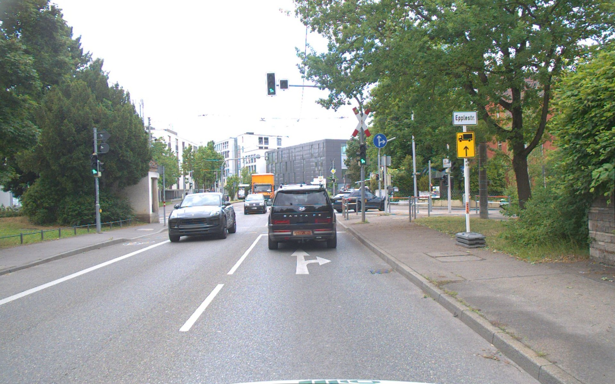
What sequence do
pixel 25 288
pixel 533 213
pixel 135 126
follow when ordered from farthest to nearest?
1. pixel 135 126
2. pixel 533 213
3. pixel 25 288

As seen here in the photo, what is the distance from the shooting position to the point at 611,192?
729cm

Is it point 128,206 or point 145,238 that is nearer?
point 145,238

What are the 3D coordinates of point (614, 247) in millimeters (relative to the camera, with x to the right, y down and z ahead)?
(5106, 942, 8735)

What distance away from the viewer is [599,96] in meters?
7.66

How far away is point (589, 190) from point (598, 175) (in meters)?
1.49

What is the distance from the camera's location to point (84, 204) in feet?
84.0

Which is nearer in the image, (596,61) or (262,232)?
(596,61)

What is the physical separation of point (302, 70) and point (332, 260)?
300 inches

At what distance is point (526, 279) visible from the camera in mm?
7815

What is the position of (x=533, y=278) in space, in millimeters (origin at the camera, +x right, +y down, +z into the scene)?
(3394, 1311, 7948)

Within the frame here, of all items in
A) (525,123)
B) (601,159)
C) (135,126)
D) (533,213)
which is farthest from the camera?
(135,126)

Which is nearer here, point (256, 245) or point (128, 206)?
point (256, 245)

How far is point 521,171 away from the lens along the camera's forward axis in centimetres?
1760

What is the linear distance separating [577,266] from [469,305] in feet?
10.8

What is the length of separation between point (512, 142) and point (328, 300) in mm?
11788

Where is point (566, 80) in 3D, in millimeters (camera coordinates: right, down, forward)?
(4354, -1776, 8864)

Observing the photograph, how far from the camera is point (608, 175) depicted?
23.6 feet

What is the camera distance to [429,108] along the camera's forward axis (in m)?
16.5

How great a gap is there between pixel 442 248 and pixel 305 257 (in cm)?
323

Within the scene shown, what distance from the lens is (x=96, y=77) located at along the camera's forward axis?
1082 inches

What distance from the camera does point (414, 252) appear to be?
11714mm

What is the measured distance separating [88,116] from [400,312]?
21.6 m
